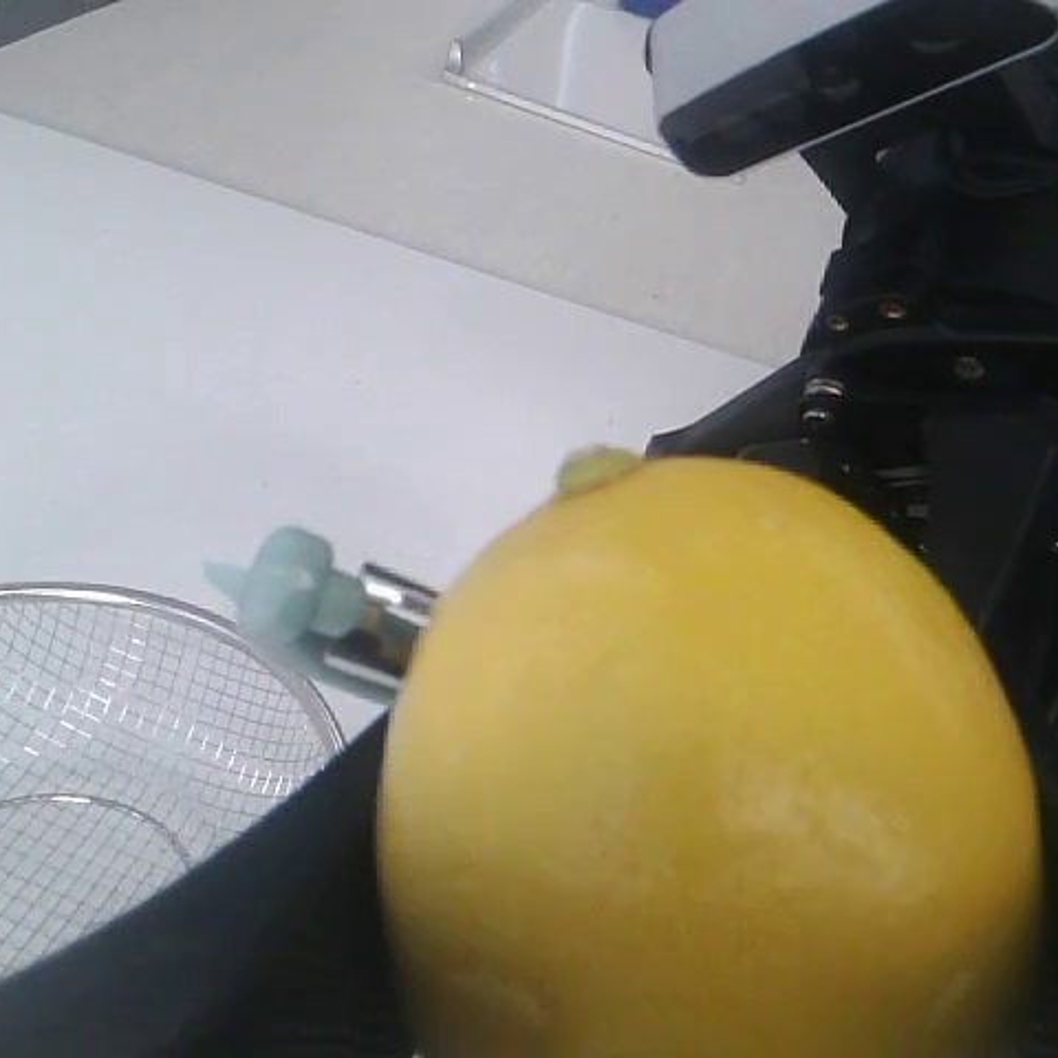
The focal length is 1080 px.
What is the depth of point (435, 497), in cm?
56.1
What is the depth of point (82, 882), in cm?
35.5
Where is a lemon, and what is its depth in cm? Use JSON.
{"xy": [708, 761], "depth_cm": 7.6}
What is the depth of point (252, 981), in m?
0.07
